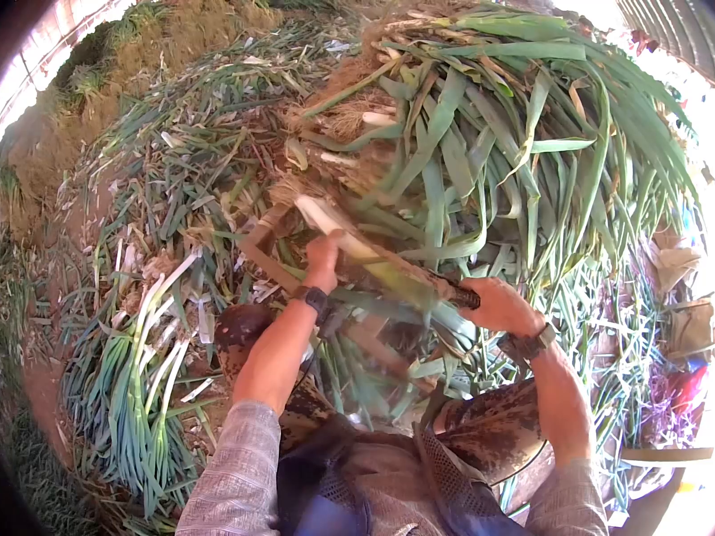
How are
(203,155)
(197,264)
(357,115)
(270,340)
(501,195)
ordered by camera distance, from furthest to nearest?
(203,155)
(197,264)
(357,115)
(501,195)
(270,340)

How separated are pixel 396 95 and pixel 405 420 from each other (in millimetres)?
910

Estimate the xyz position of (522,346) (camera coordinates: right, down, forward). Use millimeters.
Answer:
(244, 117, 344)

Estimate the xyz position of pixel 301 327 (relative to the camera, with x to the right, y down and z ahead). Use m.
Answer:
(-0.087, 0.090, 0.408)

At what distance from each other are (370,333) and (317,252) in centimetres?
20.1

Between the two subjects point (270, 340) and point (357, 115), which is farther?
point (357, 115)

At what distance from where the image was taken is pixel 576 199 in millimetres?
356

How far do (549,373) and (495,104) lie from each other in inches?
17.79

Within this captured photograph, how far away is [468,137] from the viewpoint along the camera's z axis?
426mm

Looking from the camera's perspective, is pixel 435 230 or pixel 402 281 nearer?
pixel 435 230

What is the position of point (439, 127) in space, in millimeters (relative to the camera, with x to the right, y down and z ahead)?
(130, -233, 394)

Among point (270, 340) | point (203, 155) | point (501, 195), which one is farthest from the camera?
point (203, 155)

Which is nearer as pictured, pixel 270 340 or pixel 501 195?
pixel 270 340

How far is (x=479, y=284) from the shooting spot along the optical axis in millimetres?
406

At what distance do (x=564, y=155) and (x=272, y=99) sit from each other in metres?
1.363

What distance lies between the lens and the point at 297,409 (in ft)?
1.390

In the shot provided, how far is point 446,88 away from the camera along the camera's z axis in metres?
0.373

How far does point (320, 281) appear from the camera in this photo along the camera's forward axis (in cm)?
48.4

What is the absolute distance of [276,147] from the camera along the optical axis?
3.499 ft

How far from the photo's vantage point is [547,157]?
35.8 cm

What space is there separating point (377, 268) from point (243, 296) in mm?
598

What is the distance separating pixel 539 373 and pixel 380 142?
516 mm

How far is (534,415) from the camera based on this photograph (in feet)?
1.069
